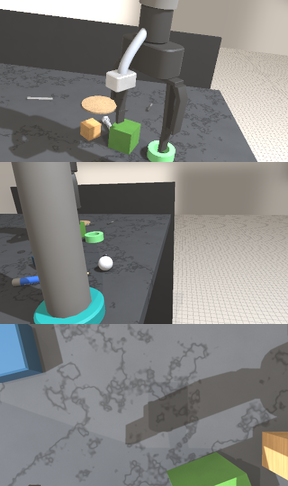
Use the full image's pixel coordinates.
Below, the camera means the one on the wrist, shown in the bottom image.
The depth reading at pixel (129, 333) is 16.8 cm.
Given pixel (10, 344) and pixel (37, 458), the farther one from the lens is pixel (37, 458).
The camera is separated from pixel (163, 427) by 17.3 cm.
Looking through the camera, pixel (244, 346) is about 17.3 cm away.
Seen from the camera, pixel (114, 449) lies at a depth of 17.2 cm.
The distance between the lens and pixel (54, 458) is 17.0 cm.
